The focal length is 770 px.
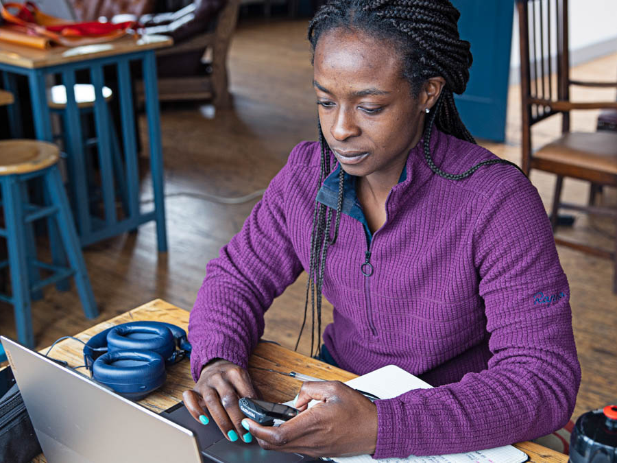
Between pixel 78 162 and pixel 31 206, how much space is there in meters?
0.31

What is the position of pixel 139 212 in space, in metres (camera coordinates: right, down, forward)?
(-0.73, -0.08, 3.36)

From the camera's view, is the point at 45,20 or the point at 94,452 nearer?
the point at 94,452

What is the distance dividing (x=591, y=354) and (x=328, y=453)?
6.28 ft

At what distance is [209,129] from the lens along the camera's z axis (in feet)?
17.2

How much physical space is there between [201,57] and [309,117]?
2.99ft

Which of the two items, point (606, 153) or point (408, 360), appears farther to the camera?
point (606, 153)

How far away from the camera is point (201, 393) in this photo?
3.55 ft

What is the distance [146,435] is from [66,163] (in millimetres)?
3045

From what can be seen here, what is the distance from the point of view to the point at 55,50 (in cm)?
285

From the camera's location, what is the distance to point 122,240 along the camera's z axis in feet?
11.7

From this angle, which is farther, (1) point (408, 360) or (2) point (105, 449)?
(1) point (408, 360)

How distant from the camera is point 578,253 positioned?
3370 mm

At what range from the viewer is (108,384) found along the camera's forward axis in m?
1.11

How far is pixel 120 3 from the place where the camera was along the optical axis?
17.9ft

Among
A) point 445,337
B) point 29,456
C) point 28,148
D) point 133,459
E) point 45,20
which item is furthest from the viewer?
point 45,20

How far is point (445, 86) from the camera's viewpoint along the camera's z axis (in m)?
1.16

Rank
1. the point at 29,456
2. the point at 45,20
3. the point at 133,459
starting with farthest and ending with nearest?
the point at 45,20 > the point at 29,456 > the point at 133,459

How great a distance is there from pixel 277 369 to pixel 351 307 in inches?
6.6

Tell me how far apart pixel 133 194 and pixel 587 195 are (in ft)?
7.77

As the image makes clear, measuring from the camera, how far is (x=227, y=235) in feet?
11.7

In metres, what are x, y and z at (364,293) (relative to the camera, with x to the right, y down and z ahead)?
(0.09, 0.10, 1.24)

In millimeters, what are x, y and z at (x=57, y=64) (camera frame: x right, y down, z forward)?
(-881, -589, 2751)
